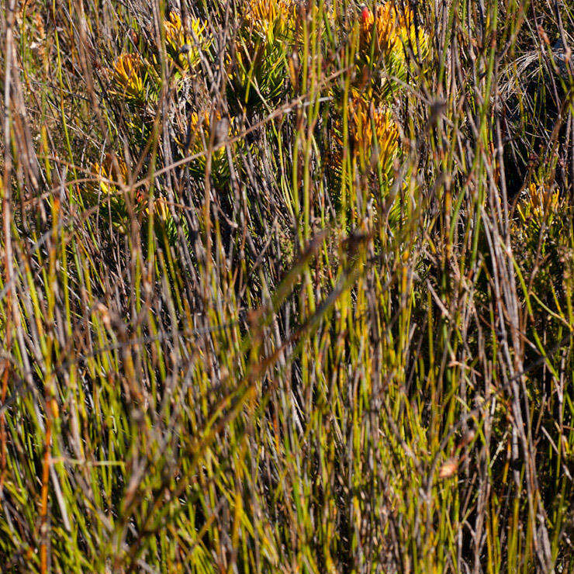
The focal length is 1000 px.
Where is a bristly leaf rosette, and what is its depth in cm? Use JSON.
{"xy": [264, 49], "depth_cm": 106.2}
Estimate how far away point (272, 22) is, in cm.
106.9
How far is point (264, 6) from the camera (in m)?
1.08
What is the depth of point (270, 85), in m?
1.09
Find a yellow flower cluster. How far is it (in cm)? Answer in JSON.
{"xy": [389, 46], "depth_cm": 103.1}
